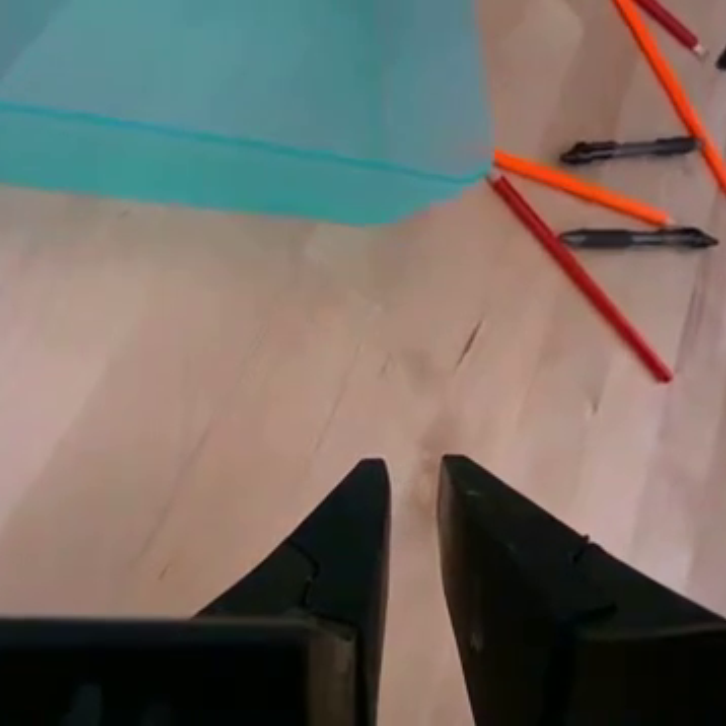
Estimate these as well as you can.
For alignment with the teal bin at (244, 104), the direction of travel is left.
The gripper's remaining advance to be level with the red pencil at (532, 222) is 28.1 centimetres.
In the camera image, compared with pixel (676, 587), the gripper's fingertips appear higher.
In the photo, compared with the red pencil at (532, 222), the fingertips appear lower.
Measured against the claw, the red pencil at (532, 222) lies right.
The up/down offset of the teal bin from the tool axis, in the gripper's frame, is 6.7 centimetres up.
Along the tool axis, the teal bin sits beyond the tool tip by 23.8 centimetres.
